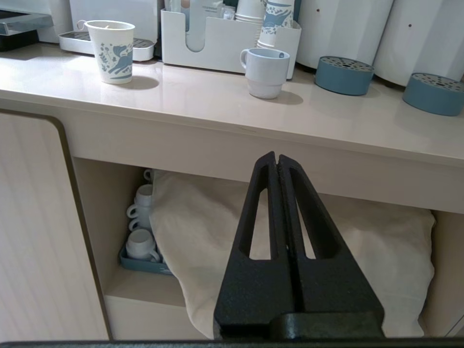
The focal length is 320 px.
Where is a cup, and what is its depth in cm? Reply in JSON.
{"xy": [265, 62], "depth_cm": 52.5}
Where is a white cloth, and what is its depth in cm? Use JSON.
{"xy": [385, 230], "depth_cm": 74.9}
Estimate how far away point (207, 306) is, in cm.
74.8
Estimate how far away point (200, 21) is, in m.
0.61
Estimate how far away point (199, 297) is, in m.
0.74
